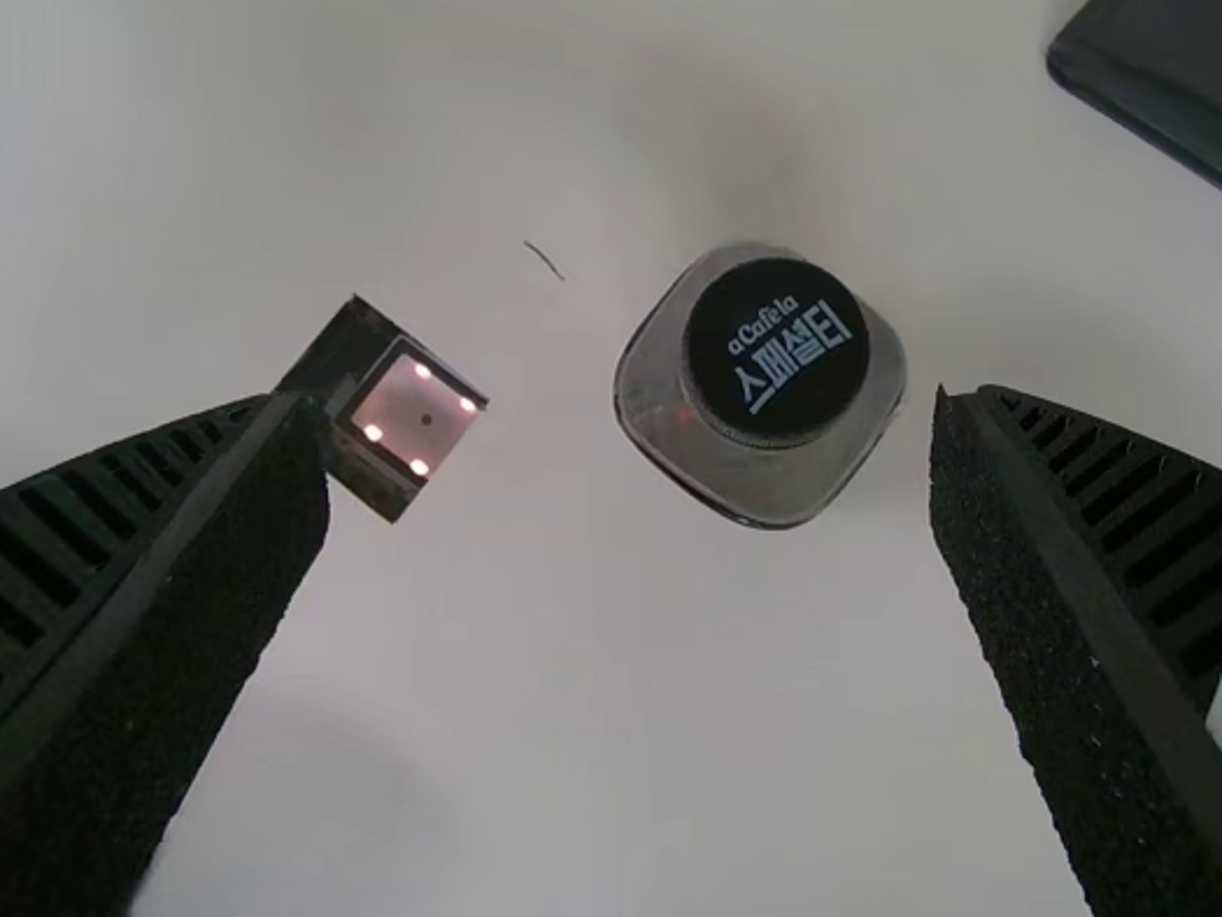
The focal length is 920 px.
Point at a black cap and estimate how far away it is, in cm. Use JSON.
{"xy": [776, 347], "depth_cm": 18.7}
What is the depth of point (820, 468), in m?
0.22
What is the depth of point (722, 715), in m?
0.33
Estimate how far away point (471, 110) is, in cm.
37.2
